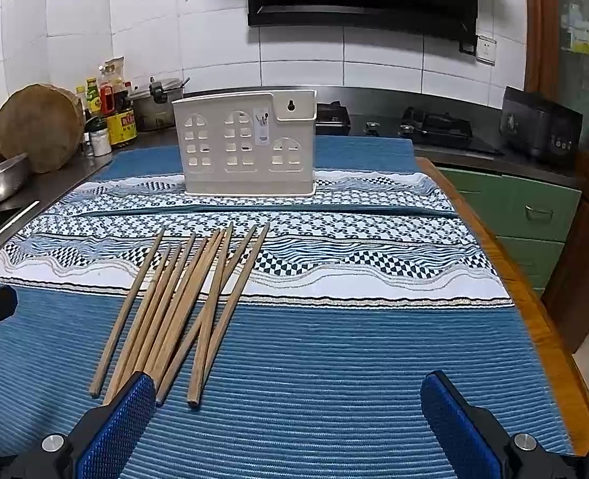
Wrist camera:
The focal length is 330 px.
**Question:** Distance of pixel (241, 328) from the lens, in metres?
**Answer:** 0.245 metres.

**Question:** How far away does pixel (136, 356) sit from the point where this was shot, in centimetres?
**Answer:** 21.2 centimetres.

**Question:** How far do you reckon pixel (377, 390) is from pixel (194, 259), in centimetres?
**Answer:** 21.7 centimetres.

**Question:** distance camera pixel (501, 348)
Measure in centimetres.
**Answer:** 21.3 centimetres.

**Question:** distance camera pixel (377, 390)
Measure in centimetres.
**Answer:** 19.4 centimetres.

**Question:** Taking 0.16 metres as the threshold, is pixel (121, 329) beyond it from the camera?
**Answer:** Yes.

